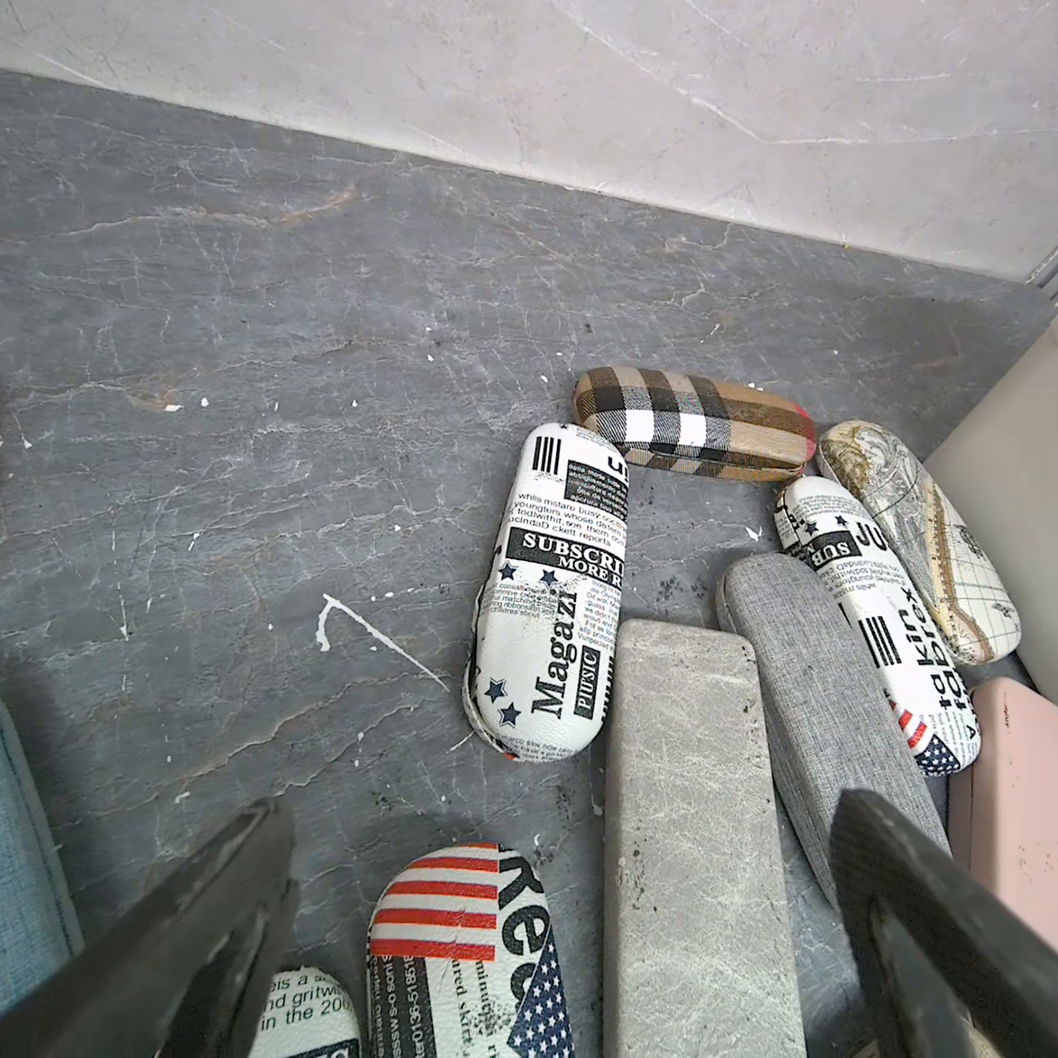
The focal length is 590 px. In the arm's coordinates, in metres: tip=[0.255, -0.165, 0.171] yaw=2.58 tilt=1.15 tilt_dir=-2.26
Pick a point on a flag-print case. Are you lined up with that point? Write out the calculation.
Flag-print case: pixel (456, 916)
Going straight down, the gripper lands at: (462, 921)
Offset right in the picture ≈ -0.002 m
Offset up in the picture ≈ 0.002 m
Picture right, in the arm's axes = (cos(yaw), sin(yaw)) = (cos(2.58), sin(2.58)) = (-0.846, 0.533)
Picture up, in the arm's axes = (-sin(yaw), cos(yaw)) = (-0.533, -0.846)
Move = offset right × picture right + offset up × picture up = -0.002 × (-0.846, 0.533) + 0.002 × (-0.533, -0.846) = (0.001, -0.003) m
Goal = tip + move = (0.255, -0.165) + (0.001, -0.003) = (0.256, -0.168) m
Length of the move = √(0.001² + (-0.003)²) = 0.003 m
Lined up (within 0.02 m)? 0.003 < 0.02, so yes
